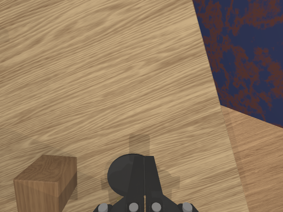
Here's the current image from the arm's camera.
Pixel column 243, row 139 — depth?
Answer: Depth: 1100 mm.
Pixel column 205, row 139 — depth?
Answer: Depth: 232 mm.
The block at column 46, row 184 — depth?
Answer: Depth: 178 mm.
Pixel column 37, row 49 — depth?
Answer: Depth: 193 mm.
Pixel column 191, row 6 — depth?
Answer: Depth: 184 mm.
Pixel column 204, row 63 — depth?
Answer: Depth: 202 mm.
